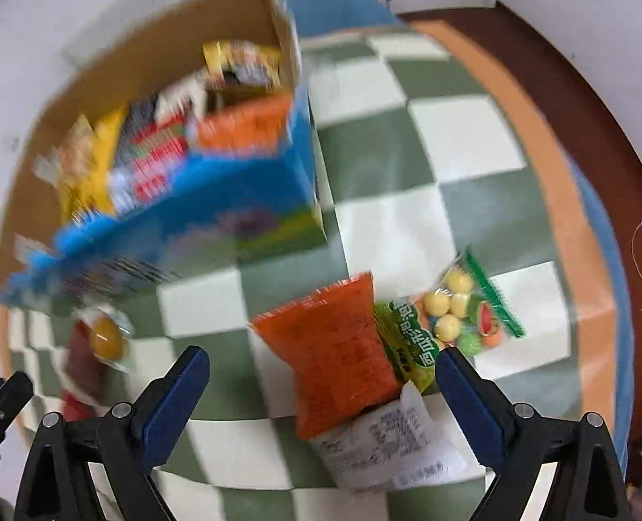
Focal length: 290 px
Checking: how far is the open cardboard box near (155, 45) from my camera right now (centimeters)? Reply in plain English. The open cardboard box near (155, 45) appears at a camera distance of 21.2 cm.
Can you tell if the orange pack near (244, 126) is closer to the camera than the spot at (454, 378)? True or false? False.
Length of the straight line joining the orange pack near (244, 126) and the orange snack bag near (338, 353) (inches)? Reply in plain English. Measured in 3D, the distance from the orange pack near (244, 126) to the orange snack bag near (338, 353) is 7.5 in.
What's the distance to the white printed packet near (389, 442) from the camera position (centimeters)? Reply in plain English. From the lens, the white printed packet near (389, 442) is about 15.5 cm away.
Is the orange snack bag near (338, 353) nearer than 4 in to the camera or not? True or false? False.
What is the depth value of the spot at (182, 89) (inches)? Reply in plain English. From the lens, the spot at (182, 89) is about 9.9 in away.
